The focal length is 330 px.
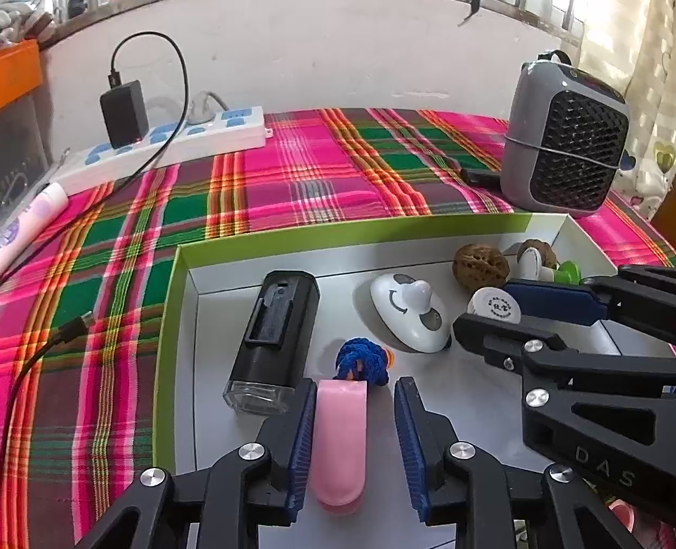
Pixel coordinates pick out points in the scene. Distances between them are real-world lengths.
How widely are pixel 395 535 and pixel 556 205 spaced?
0.261 meters

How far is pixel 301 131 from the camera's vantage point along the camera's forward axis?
346 mm

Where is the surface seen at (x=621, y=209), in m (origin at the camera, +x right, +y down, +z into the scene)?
(0.340, -0.089, 0.290)

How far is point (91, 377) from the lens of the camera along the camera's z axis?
0.426ft

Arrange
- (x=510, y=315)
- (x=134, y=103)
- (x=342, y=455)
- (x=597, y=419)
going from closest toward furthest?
1. (x=597, y=419)
2. (x=342, y=455)
3. (x=510, y=315)
4. (x=134, y=103)

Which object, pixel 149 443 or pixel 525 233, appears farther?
pixel 525 233

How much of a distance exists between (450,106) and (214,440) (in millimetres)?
582

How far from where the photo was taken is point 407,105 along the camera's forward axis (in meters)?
0.491

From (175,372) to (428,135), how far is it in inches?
14.19

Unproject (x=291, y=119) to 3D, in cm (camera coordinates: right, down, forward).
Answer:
(-5.8, -19.0, 37.5)

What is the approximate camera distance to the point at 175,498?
59mm

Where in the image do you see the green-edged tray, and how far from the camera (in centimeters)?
[176, 325], 12.4 centimeters

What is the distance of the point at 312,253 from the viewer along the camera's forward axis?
0.542 ft

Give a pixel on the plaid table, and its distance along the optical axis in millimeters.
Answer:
(102,281), 177 millimeters

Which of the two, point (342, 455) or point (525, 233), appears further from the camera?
point (525, 233)

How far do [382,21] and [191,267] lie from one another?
46.0cm

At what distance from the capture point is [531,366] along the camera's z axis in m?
0.094

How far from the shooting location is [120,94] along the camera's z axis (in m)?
0.242

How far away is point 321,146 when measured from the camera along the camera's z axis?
1.030 feet
